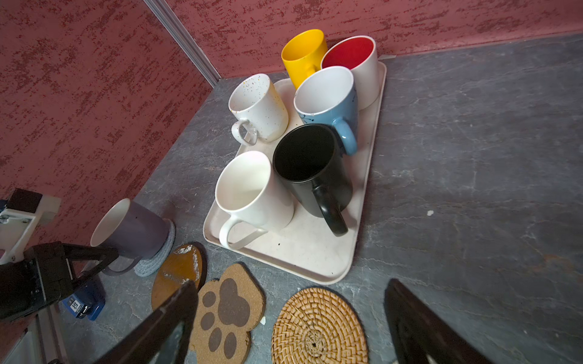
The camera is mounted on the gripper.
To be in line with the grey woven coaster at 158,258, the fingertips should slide twenty-five centimetres left.
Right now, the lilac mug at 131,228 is thirty-seven centimetres from the gripper tips.
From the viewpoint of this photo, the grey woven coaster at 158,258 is forty centimetres away.
